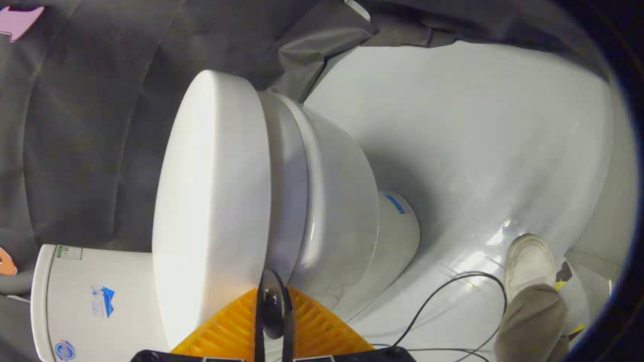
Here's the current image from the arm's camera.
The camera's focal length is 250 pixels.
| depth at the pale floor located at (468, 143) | 16.1 inches |
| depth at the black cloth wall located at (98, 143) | 22.9 inches |
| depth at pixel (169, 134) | 30.1 inches |
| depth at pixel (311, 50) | 29.8 inches |
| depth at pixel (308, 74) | 33.5 inches |
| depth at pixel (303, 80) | 34.3 inches |
